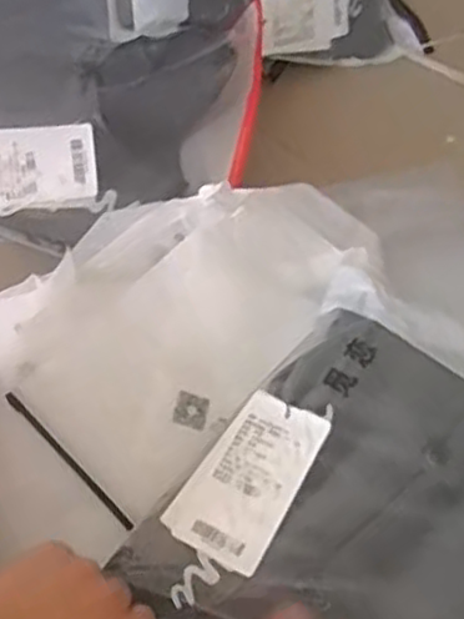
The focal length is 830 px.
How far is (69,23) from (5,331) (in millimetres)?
269

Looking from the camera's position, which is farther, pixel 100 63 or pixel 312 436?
pixel 100 63

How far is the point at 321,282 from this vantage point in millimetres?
682

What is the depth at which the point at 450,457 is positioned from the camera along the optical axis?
58.6cm

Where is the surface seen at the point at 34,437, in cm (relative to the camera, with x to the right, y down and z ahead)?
(-14.8, 9.5, 61.1)

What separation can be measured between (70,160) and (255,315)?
0.648 ft

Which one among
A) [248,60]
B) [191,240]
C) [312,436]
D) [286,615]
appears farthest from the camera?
[248,60]

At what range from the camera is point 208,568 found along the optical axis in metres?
0.55

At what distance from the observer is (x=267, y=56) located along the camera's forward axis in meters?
0.82

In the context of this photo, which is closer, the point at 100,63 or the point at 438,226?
the point at 100,63

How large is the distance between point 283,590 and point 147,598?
3.50 inches

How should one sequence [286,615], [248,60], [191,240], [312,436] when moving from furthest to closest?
1. [248,60]
2. [191,240]
3. [312,436]
4. [286,615]

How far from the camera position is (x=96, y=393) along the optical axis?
620 millimetres

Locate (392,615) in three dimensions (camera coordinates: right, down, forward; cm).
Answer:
(10.0, 19.2, 52.9)

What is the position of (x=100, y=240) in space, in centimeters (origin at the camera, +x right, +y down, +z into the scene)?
(-10.7, -5.6, 66.8)

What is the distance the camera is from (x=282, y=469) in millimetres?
575

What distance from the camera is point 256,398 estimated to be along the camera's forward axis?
2.012 feet

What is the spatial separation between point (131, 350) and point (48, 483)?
0.385 feet

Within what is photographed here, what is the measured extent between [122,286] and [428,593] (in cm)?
31.3

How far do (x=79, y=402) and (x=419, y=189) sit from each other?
1.270 feet

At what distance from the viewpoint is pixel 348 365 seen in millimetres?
611

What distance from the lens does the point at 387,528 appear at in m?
0.57

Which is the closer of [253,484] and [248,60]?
[253,484]
